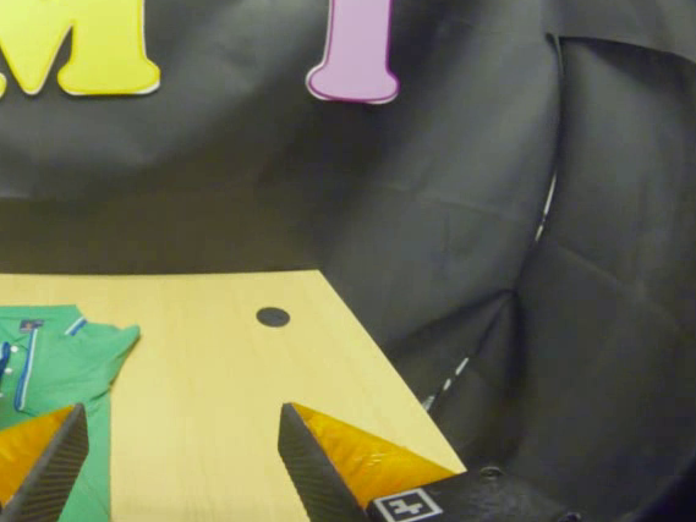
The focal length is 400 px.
So how far away from us is the point at x=179, y=353 in this picture (cm)? Leave out the unit. Answer: 46.6
Who is nearer to the camera, the point at x=403, y=148 or the point at x=190, y=378? Answer: point at x=190, y=378
Depth of the point at x=176, y=418 from the viewer (cm)? Leave out the unit. Answer: 37.1
Does the point at x=451, y=111 sit beyond the 26 cm mark from the camera? Answer: yes
What distance separates the point at x=42, y=462 from the camera (cm)? Leave out the unit. Answer: 7.5
Give me the direct distance from the point at x=4, y=483 to the point at x=451, y=111. (in cm) Leave out the unit. Answer: 74.7
Give the depth of the point at x=4, y=483 relative to the camera. (in cm) Leave out the unit. Answer: 5.8
